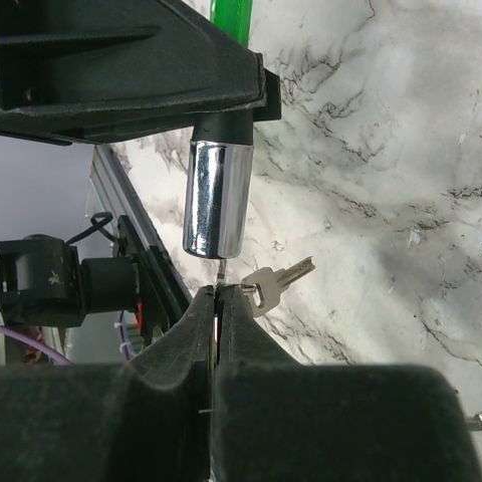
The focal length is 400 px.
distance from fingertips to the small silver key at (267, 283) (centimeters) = 1.9
